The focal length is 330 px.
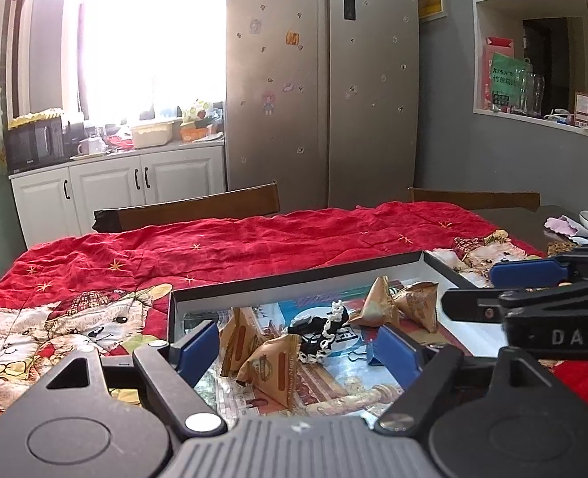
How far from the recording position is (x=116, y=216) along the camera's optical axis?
2.318 ft

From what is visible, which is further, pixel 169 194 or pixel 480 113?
pixel 169 194

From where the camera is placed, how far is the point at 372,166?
1.53 m

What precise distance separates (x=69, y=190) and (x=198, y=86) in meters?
1.03

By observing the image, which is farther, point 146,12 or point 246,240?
point 146,12

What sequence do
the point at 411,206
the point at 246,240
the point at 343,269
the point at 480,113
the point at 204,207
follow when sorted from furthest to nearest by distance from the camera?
the point at 480,113 → the point at 204,207 → the point at 411,206 → the point at 246,240 → the point at 343,269

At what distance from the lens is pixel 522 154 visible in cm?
98.5

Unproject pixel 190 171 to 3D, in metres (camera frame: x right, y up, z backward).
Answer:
(-0.557, 0.361, -1.699)

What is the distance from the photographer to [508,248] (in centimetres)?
49.6

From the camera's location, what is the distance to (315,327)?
30.7cm

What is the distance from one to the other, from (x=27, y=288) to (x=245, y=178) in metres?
1.11

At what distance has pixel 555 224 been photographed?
62.4 centimetres

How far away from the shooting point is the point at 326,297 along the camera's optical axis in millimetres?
379

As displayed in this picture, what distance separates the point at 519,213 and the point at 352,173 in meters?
0.88

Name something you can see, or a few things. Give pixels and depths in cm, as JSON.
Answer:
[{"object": "red blanket", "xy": [261, 236], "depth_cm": 56.1}, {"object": "open black-rimmed tray", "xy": [288, 277], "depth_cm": 37.2}]

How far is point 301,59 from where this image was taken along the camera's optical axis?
4.192 ft

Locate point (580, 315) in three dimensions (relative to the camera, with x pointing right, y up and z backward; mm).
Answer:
(106, -28, -86)

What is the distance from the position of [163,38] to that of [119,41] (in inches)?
12.56
